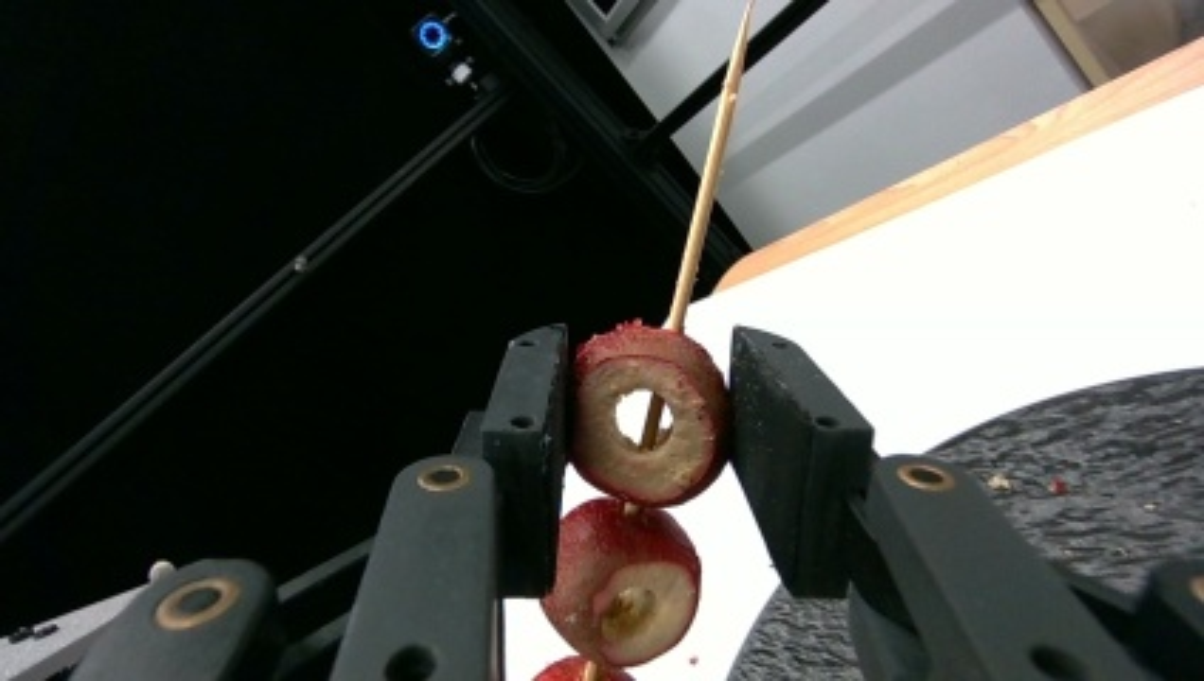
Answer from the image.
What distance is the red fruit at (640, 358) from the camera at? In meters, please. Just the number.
0.088
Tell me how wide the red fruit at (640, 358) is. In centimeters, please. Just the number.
2.3
